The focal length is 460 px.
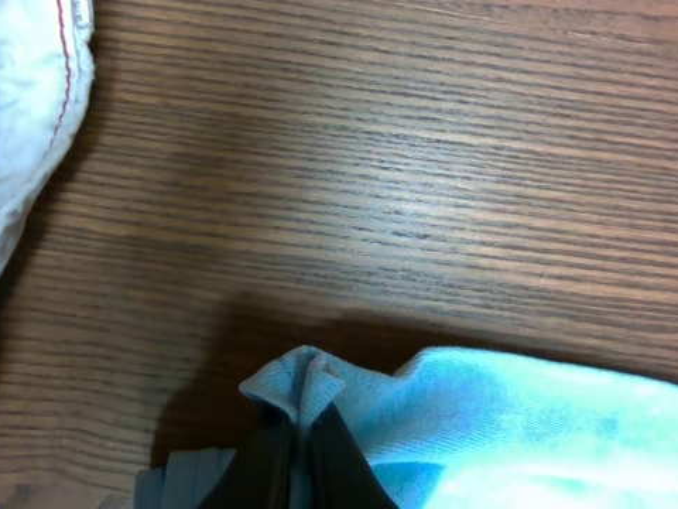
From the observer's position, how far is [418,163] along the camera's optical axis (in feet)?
0.49

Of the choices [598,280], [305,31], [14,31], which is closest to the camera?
[14,31]

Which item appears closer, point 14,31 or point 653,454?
point 14,31

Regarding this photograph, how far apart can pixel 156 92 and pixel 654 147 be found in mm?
160

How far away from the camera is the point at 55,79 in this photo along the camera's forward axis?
11.2 cm

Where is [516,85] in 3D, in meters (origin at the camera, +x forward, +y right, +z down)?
(0.148, 0.055, -0.053)

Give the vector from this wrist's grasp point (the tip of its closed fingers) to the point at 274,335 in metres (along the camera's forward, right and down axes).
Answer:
(0.056, -0.013, -0.007)

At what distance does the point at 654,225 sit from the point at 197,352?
15.7 centimetres

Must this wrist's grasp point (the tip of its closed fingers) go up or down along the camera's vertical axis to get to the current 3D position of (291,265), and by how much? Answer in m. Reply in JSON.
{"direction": "up", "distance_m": 0.031}

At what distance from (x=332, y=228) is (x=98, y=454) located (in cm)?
11.1

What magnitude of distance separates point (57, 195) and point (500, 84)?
0.471 ft

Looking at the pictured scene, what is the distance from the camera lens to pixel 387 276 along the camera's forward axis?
5.98 inches

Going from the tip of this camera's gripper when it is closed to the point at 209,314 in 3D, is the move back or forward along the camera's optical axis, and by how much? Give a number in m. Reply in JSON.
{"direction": "forward", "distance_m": 0.052}

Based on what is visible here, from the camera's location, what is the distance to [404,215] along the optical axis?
150mm

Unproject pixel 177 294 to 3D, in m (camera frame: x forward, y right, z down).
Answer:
(0.145, -0.053, 0.013)

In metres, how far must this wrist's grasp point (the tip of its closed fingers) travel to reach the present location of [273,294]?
0.06

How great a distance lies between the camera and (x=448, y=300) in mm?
155

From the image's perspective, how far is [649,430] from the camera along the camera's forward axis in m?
0.14

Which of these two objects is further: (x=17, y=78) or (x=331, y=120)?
(x=331, y=120)

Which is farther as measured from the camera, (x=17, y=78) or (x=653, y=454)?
(x=653, y=454)

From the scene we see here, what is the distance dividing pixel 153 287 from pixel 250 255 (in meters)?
0.03

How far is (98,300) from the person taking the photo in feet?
0.47

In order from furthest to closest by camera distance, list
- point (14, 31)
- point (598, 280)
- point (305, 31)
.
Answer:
point (598, 280), point (305, 31), point (14, 31)

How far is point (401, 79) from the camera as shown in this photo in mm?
144

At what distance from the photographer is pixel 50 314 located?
14.2 centimetres

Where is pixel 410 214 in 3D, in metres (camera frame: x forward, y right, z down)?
(0.150, 0.023, -0.013)
